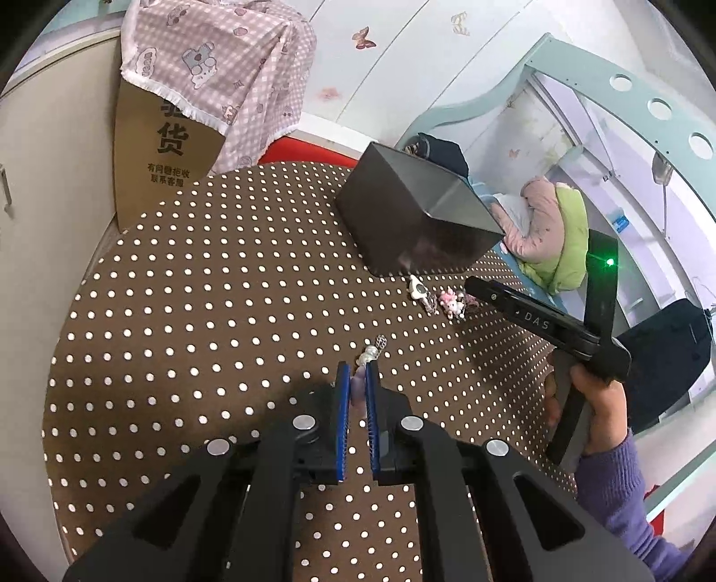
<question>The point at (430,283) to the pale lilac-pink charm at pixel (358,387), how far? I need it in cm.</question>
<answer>14.4 centimetres</answer>
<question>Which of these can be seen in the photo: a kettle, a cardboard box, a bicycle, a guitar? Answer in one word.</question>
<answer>box</answer>
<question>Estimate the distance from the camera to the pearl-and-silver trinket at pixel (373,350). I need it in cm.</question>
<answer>17.2 centimetres</answer>
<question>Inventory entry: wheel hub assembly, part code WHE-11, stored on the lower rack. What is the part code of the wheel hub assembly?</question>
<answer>WHE-11</answer>
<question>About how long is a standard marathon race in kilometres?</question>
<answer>about 42 kilometres</answer>
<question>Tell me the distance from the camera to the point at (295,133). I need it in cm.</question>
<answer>102.2 centimetres</answer>
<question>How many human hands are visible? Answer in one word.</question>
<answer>one</answer>
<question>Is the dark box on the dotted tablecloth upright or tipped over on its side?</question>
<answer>upright</answer>
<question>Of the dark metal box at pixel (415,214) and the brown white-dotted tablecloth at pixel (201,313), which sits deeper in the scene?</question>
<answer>the dark metal box</answer>
